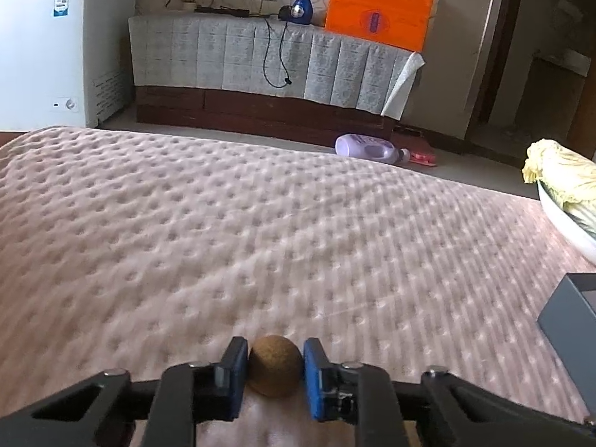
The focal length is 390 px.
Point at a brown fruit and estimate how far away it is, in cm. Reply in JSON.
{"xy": [275, 366], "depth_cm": 14.5}
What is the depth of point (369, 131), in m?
1.559
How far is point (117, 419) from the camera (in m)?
0.081
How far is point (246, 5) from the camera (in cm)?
160.0
